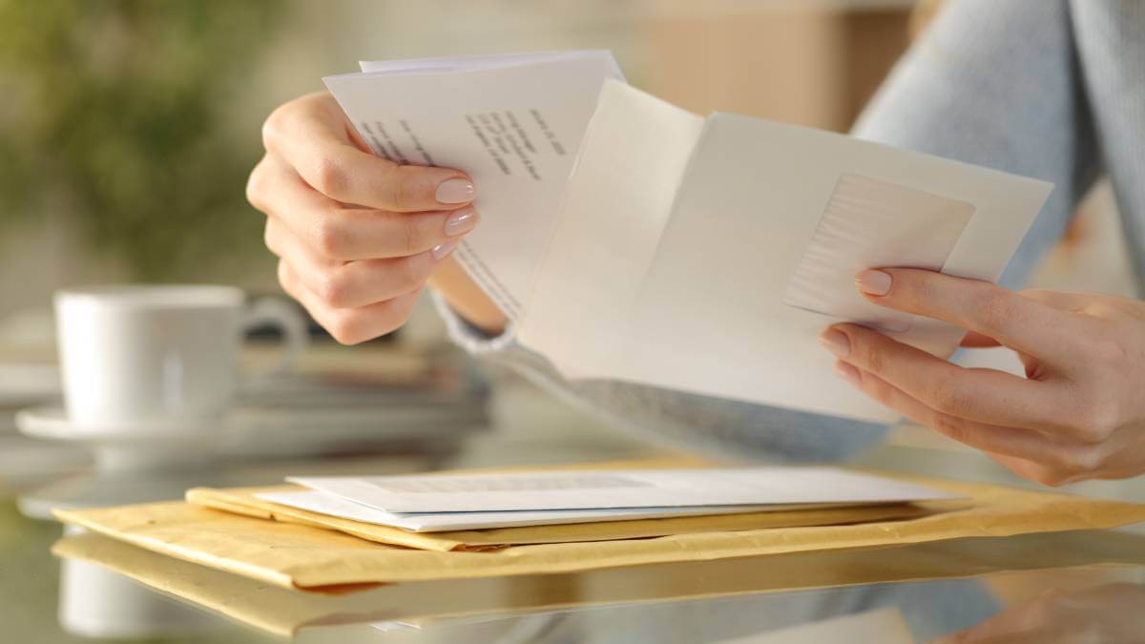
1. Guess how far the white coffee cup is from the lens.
That's 0.81 m.
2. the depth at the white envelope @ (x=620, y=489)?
0.58 m from the camera.
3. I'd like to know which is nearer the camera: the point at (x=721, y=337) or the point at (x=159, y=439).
The nearer one is the point at (x=721, y=337).
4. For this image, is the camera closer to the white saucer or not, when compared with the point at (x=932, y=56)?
yes
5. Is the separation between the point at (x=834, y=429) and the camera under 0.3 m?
no
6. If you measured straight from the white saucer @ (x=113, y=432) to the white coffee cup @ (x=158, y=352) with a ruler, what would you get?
roughly 0.05 m
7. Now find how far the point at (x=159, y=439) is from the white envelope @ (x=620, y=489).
approx 0.29 m
